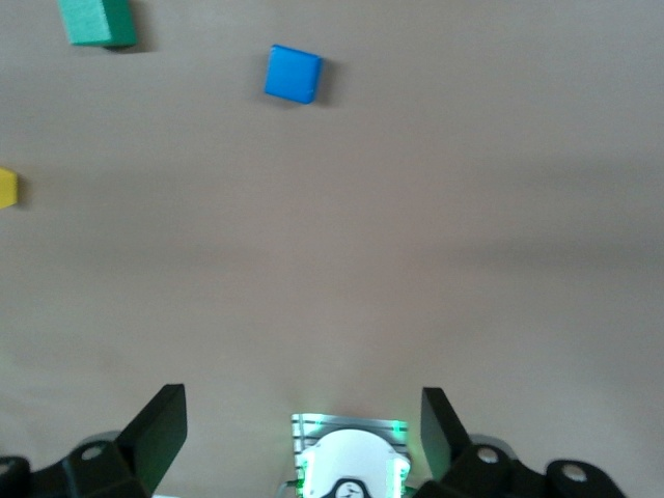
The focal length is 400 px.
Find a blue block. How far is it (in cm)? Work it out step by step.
Location: (294, 70)
Edges: (267, 68), (318, 81)
Apparent size = √((318 − 267)² + (81 − 68)²) = 53 px
Real size ≈ 5.4 cm
Depth = focal length × real size / apparent size = 400 × 5.4 / 53 = 40.8 cm
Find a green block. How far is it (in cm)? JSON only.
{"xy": [98, 23], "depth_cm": 42.3}
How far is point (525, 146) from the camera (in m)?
0.47
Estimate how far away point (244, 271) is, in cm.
58.0
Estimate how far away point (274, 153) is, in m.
0.51
